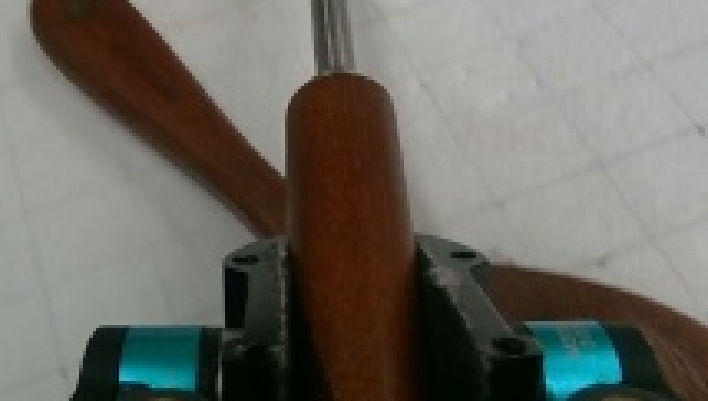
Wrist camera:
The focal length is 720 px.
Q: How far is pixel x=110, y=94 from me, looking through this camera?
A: 15.9 cm, roughly.
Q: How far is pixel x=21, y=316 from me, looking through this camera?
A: 14.4 cm, roughly.
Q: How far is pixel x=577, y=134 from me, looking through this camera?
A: 16.5 cm, roughly.
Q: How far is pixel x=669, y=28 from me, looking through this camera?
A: 18.1 cm, roughly.
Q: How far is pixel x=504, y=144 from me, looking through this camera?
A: 16.4 cm, roughly.
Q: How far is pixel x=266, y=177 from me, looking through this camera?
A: 14.5 cm, roughly.
